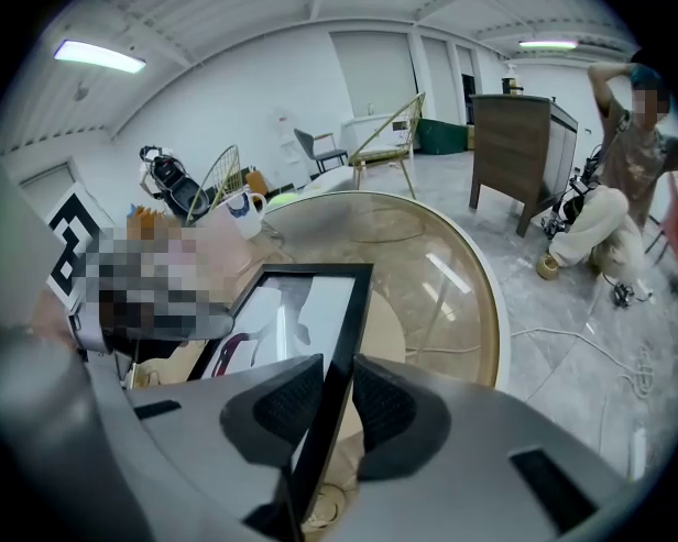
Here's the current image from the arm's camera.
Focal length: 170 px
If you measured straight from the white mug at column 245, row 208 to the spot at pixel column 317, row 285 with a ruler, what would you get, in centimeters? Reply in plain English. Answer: The direct distance between the white mug at column 245, row 208 and the spot at pixel column 317, row 285 works out to 27.0 cm.
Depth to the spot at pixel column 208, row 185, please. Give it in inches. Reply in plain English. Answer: From where the picture was taken, the spot at pixel column 208, row 185 is about 89.3 in away.
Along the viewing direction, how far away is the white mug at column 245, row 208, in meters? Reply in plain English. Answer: From where the picture was taken, the white mug at column 245, row 208 is about 0.302 m away.
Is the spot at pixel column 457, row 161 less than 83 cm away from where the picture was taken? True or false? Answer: false
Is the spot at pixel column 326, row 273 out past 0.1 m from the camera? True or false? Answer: true
